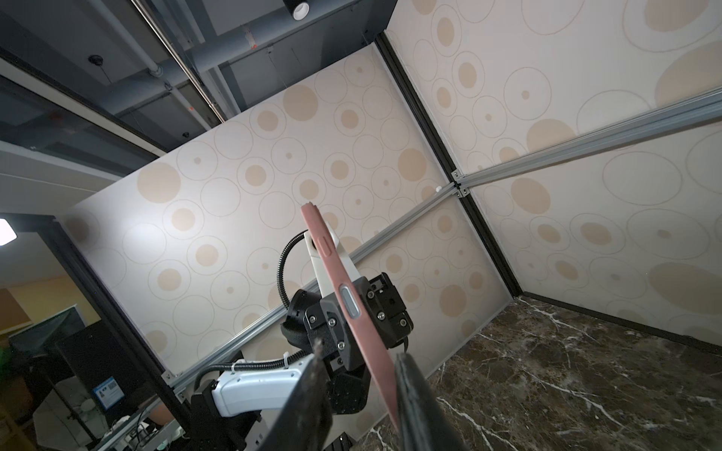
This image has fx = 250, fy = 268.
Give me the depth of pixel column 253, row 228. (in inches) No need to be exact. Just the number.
29
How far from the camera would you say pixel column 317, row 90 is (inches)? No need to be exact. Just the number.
31
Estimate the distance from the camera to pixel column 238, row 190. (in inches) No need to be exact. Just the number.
29
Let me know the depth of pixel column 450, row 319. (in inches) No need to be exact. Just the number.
34
